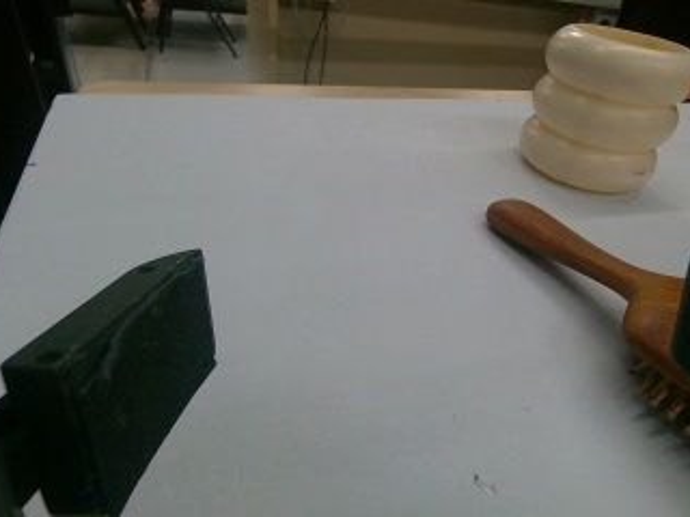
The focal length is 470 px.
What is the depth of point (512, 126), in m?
0.448
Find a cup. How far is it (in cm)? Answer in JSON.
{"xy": [611, 106], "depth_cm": 30.7}
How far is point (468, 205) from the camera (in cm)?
30.5
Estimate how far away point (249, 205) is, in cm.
26.7
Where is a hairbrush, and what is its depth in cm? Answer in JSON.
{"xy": [602, 268], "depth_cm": 22.2}
